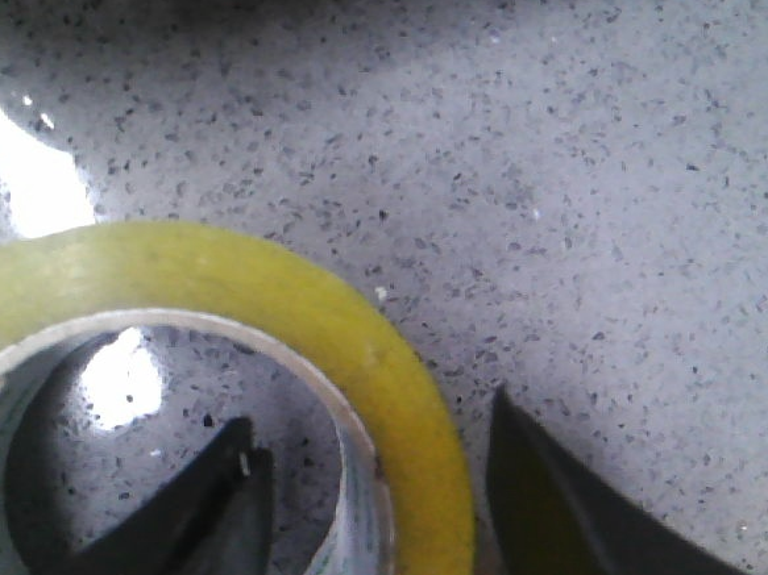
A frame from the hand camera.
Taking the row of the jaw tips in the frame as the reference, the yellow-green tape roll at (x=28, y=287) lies above it.
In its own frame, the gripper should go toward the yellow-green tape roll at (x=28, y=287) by 56 millimetres to the left and 35 millimetres up.
